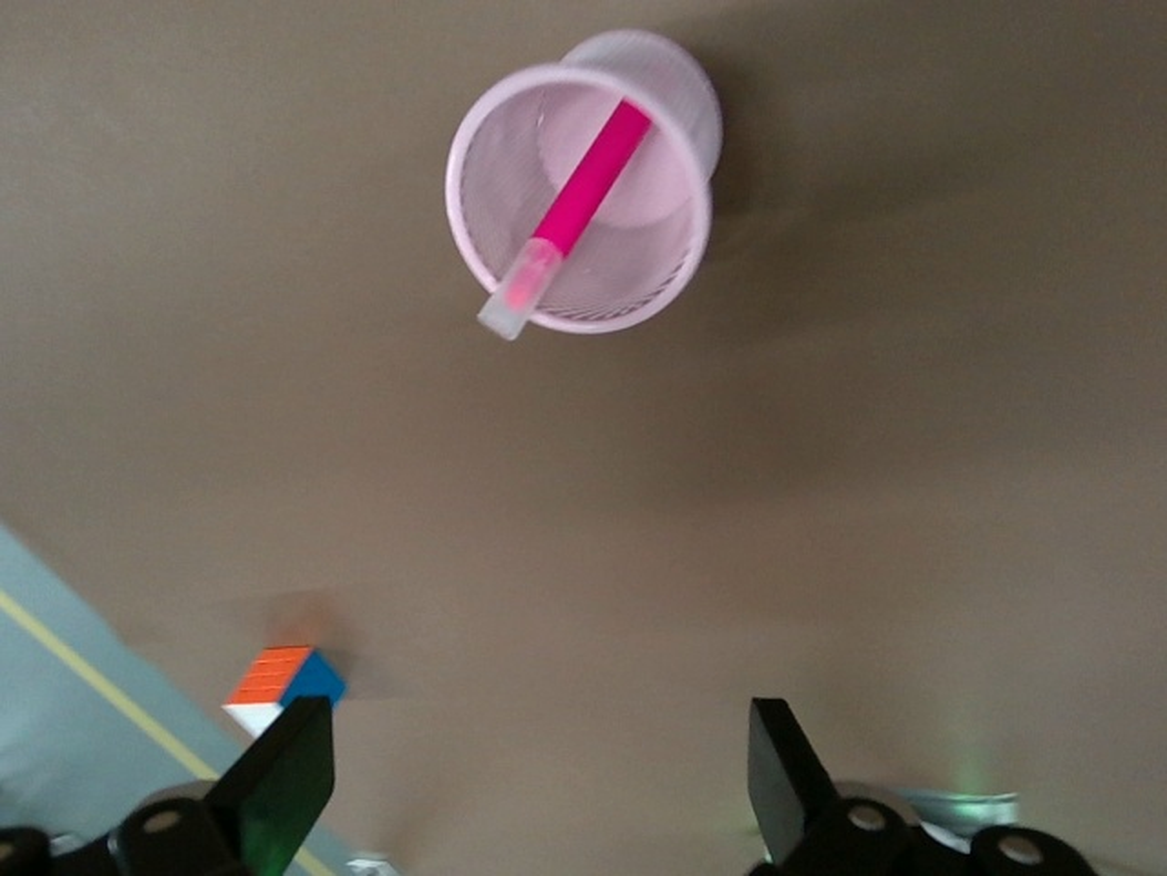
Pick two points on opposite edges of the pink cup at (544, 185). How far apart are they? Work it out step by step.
Real size ≈ 8.9 cm
Edge pixels: (446, 191), (712, 176)
Apparent size = √((712 − 446)² + (191 − 176)²) = 266 px
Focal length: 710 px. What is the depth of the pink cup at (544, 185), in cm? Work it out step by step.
Distance from the camera = focal length × real size ÷ apparent size = 710 × 8.9 ÷ 266 = 23.8 cm
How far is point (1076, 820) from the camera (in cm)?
53.5
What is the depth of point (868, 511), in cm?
40.2
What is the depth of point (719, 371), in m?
0.368
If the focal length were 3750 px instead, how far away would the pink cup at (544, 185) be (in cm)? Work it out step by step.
Distance from the camera = focal length × real size ÷ apparent size = 3750 × 8.9 ÷ 266 = 125.5 cm
